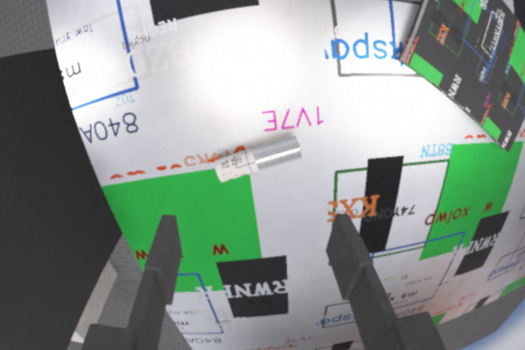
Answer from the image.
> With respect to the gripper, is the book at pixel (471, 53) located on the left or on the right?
Going by the photo, right.
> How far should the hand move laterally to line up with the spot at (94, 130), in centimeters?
From here, 13 cm left.
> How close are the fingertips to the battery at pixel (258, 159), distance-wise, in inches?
About 3 in.
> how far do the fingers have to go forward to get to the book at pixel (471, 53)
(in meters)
Close to 0.08 m.
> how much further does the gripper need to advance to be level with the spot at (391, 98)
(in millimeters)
Around 96 mm to go.
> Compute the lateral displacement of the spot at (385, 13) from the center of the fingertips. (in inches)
4 in right to line up with the spot at (385, 13).
